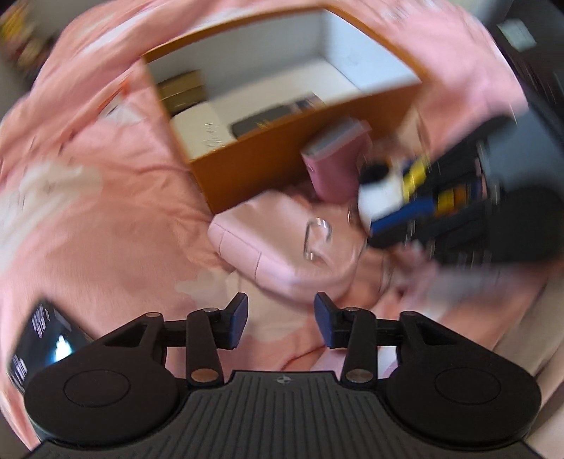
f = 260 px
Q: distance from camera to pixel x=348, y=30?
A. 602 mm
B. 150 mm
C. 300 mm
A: C
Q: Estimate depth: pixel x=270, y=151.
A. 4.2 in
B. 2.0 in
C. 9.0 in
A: C
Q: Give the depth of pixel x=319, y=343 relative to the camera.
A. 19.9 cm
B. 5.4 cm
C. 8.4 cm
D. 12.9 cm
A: A
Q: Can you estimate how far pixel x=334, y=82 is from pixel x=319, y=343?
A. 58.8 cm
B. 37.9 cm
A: B
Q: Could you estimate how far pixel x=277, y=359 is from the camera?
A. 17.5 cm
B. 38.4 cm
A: A
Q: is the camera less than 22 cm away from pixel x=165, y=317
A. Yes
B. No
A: A
